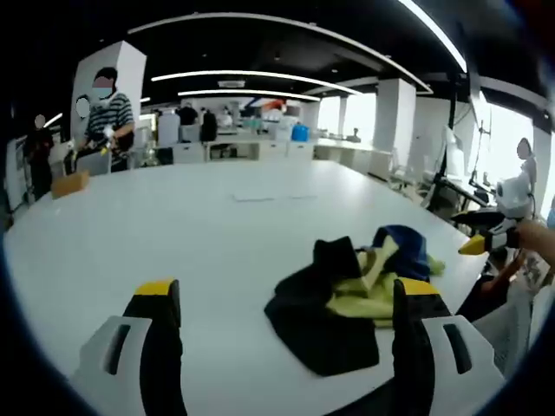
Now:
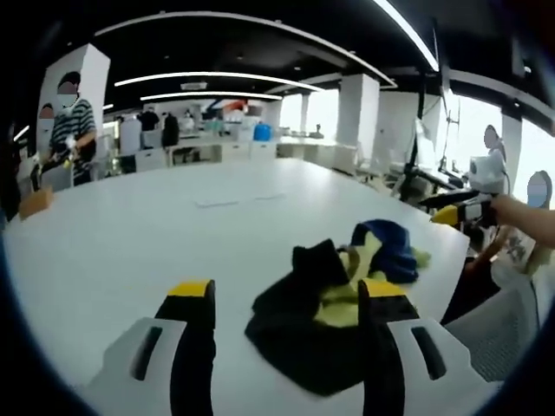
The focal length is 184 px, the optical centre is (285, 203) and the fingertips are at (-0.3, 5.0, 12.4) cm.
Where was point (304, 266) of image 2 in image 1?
[323, 258]
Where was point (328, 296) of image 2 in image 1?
[341, 288]
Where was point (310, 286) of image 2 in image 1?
[326, 277]
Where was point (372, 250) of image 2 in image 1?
[388, 252]
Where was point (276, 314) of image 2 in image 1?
[294, 298]
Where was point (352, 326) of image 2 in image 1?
[359, 316]
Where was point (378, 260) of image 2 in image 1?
[393, 262]
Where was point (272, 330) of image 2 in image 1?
[289, 313]
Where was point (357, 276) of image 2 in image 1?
[371, 273]
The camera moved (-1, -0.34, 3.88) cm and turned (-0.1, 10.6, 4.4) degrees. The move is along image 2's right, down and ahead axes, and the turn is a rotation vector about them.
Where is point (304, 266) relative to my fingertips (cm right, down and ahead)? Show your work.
Match in image 1: (323, 258)
Lens distortion: too large to triangulate
Depth by eye ≈ 21.9 cm
Right of the camera ≈ 2.3 cm
Down from the camera ≈ 7.8 cm
Offset = (right, down, depth) − fingertips = (2.3, 7.8, 21.9) − (-0.3, 5.0, 12.4) = (2.6, 2.8, 9.5) cm
Between the fingers? no
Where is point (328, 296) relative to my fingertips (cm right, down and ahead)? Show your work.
Match in image 1: (341, 288)
Lens distortion: too large to triangulate
Depth by eye ≈ 22.6 cm
Right of the camera ≈ 5.9 cm
Down from the camera ≈ 12.8 cm
Offset = (right, down, depth) − fingertips = (5.9, 12.8, 22.6) − (-0.3, 5.0, 12.4) = (6.2, 7.8, 10.2) cm
Between the fingers? no
